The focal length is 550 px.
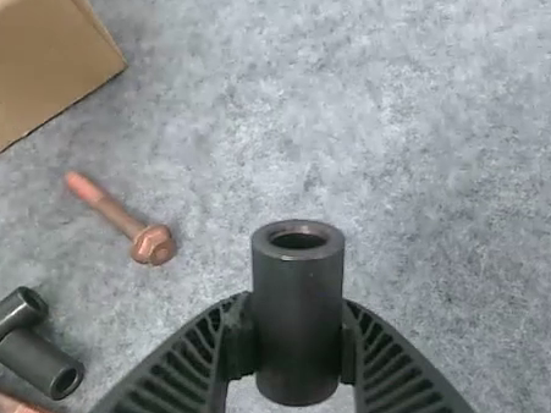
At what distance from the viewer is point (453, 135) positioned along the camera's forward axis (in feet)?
0.83

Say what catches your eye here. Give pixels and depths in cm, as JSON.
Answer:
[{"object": "black sleeve", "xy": [297, 288], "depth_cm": 10.0}]

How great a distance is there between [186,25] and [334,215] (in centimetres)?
15.2

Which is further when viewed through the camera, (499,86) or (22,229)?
(22,229)

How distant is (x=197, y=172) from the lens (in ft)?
0.92

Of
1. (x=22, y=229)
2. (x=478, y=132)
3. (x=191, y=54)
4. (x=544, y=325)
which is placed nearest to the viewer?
(x=544, y=325)

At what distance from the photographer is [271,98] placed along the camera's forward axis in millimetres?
288

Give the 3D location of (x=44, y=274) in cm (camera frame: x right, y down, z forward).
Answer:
(-11.1, 3.3, 27.8)

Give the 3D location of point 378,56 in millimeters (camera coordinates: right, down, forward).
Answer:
(53, -77, 281)

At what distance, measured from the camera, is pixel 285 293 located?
101 millimetres

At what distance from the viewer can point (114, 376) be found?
0.812 ft

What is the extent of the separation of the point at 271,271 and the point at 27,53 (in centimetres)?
23.1

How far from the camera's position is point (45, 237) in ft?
0.94

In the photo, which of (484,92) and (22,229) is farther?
(22,229)

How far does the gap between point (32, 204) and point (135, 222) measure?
2.66 inches

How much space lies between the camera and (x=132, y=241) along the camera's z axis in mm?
263

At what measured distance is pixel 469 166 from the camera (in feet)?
0.80

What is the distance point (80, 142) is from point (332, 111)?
13.7 cm
